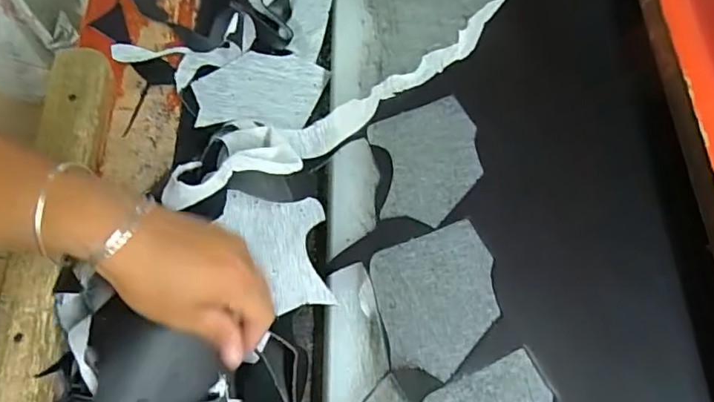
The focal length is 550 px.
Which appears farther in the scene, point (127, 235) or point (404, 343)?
point (404, 343)

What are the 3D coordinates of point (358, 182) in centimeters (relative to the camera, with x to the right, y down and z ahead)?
(0.0, -1.5, 47.1)

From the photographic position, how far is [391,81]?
0.52 m

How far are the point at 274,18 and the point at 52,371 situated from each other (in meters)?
0.38

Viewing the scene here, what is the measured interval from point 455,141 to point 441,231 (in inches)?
3.59

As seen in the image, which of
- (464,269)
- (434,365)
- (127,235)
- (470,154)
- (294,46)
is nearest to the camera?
(127,235)

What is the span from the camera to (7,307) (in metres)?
0.34

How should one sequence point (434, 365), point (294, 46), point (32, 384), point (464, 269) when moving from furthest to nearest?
point (294, 46) > point (464, 269) > point (434, 365) > point (32, 384)

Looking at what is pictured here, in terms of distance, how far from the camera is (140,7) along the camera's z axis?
52.8 centimetres

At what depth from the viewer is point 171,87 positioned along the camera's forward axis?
0.48m

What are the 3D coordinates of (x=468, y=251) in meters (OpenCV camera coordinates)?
(0.092, 0.043, 0.465)

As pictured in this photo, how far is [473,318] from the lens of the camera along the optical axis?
0.44 meters

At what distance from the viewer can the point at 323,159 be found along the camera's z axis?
0.48 m

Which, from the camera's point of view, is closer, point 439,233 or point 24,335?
point 24,335

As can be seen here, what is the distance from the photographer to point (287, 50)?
552mm

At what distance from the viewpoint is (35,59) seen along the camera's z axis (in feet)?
3.90

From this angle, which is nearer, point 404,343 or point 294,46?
point 404,343

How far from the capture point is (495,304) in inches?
17.70

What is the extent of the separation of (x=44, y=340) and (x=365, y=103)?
0.32 meters

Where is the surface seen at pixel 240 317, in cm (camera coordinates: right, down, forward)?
(-7.5, 7.5, 34.5)

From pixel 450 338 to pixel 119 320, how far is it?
246mm

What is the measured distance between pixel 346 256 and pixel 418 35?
0.25 m

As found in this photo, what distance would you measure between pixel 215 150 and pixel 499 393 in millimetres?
299
